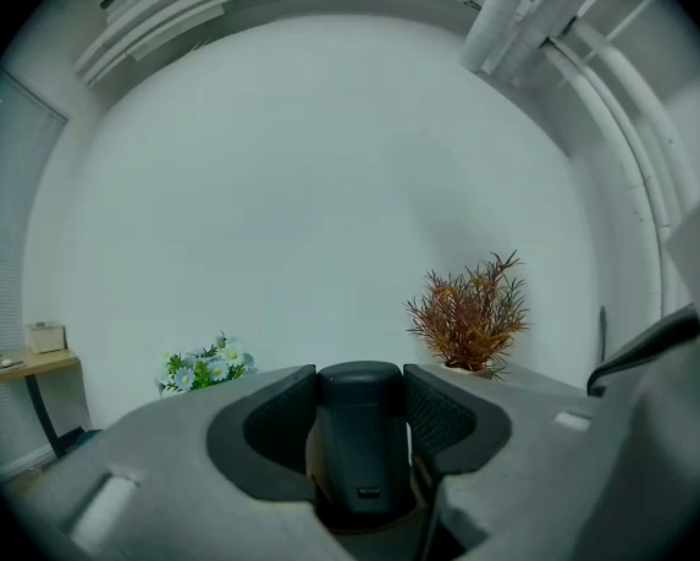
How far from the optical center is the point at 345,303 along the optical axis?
1.198 feet

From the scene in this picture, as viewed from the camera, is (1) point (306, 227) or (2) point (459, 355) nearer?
(2) point (459, 355)

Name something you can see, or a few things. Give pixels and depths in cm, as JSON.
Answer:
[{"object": "black remote control", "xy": [362, 440], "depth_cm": 7.8}]

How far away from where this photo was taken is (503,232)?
0.396 metres

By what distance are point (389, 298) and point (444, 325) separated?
121 mm

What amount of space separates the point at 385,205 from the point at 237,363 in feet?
1.343

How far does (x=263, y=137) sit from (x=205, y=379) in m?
0.558

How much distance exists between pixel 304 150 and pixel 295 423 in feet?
1.687

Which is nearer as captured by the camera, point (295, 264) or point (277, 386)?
point (277, 386)

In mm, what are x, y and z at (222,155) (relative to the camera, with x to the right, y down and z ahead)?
(-351, -338, 395)

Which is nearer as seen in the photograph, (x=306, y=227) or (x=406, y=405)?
(x=406, y=405)

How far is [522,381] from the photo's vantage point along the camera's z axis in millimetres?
280

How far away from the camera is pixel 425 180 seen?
1.313 ft

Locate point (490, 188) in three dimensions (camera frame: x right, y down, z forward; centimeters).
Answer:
(39.2, -26.1, 40.6)

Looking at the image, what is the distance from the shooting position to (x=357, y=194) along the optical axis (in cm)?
39.1

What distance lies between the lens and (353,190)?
0.391m

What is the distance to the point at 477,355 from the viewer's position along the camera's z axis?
25.6 cm

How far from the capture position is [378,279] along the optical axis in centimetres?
37.3
